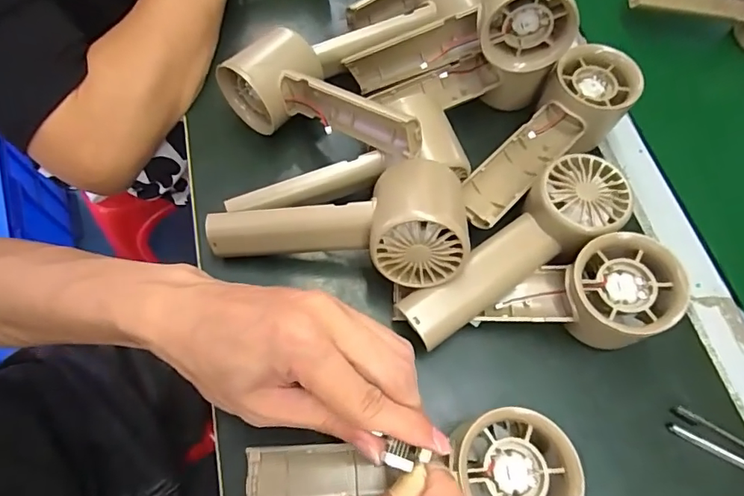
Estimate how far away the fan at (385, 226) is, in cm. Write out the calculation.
Opposite edges: (210, 249), (460, 180)
Physical span ≈ 15.5 cm
Span in the image = √((460 − 210)² + (249 − 180)²) = 259 px
Focal length ≈ 480 px
Depth = focal length × physical span ÷ span in the image = 480 × 15.5 ÷ 259 = 28.7 cm
